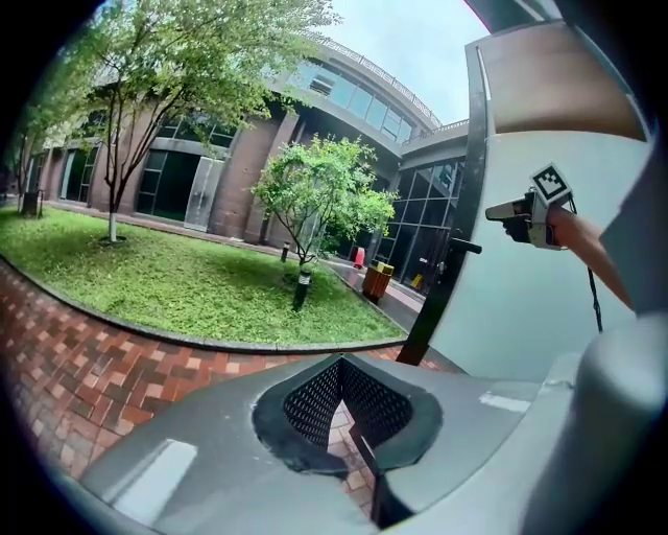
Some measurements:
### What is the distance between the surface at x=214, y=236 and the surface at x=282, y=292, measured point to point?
400 cm

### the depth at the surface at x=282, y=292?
231 cm

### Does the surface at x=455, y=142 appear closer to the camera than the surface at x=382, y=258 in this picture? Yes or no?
yes

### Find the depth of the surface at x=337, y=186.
209 cm

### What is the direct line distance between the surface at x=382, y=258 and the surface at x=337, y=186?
512 cm

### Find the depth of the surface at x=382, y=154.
589 cm

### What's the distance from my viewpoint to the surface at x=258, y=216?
500 cm

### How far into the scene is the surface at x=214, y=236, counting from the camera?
435 cm

